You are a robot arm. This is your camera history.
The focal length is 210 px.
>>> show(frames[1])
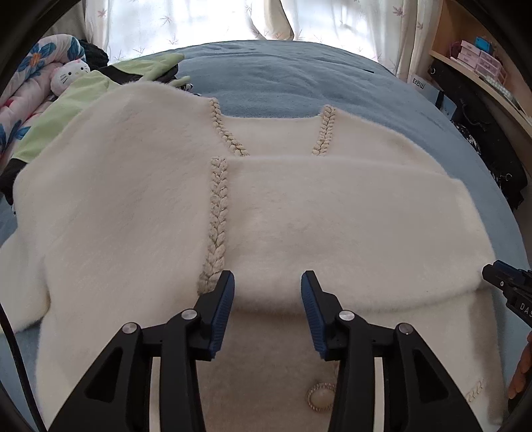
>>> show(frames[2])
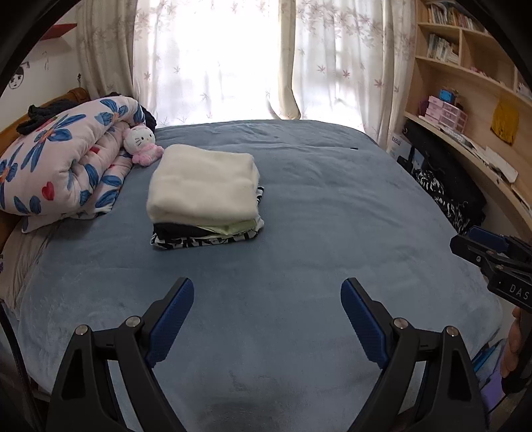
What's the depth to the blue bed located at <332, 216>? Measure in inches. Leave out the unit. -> 24.3
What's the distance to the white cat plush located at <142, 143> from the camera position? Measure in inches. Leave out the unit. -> 29.3
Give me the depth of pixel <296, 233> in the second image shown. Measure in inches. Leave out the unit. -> 22.2
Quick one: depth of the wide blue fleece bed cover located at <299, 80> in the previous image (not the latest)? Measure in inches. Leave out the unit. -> 14.3
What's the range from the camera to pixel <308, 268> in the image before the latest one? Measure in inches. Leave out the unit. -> 5.5
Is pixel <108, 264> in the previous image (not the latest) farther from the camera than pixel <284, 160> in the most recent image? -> no
